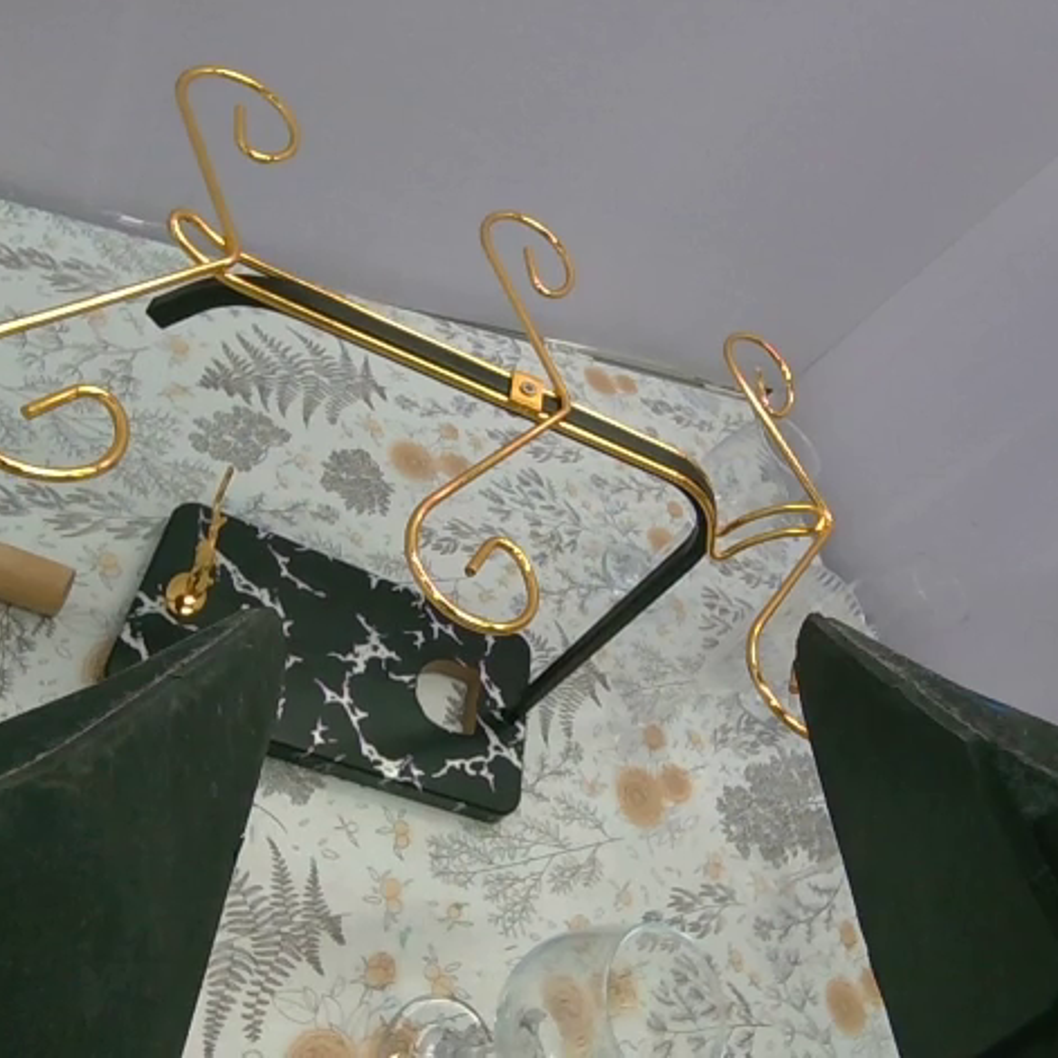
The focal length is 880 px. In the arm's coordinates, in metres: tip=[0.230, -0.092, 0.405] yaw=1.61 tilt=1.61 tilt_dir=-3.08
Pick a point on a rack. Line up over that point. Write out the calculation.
Rack: at (522, 396)
Where the gripper would land: (65, 1054)
Gap right in the picture ≈ 0.056 m
Gap up in the picture ≈ 0.206 m
Picture right, in the arm's axes = (cos(yaw), sin(yaw)) = (cos(1.61), sin(1.61)) = (-0.039, 0.999)
Picture up, in the arm's axes = (-sin(yaw), cos(yaw)) = (-0.999, -0.039)
Move = gap right · picture right + gap up · picture up = 0.056 · (-0.039, 0.999) + 0.206 · (-0.999, -0.039) = (-0.208, 0.048) m
Target = tip + move = (0.230, -0.092) + (-0.208, 0.048) = (0.022, -0.044) m
Distance to move = √((-0.208)² + 0.048²) = 0.213 m
Already lined up (within 0.02 m)? 0.213 ≥ 0.02, so no
